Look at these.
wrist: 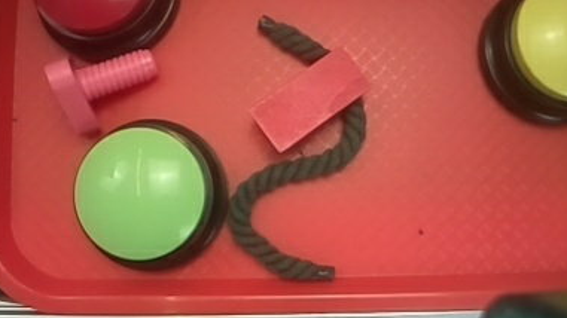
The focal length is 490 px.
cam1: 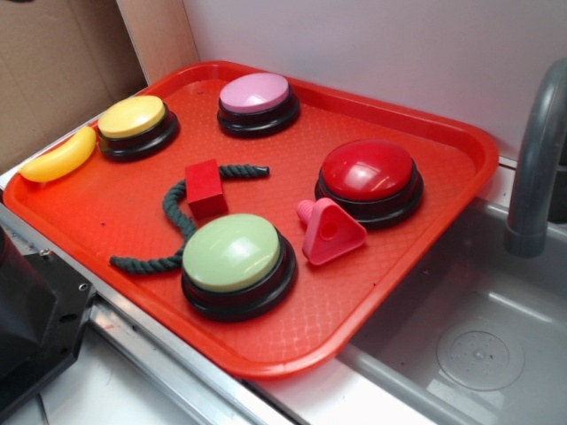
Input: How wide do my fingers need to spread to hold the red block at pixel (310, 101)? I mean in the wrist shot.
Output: approx. 3.0 cm
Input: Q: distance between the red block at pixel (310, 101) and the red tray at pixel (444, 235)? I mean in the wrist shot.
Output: approx. 11.1 cm
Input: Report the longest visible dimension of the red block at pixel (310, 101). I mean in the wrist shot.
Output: approx. 6.7 cm
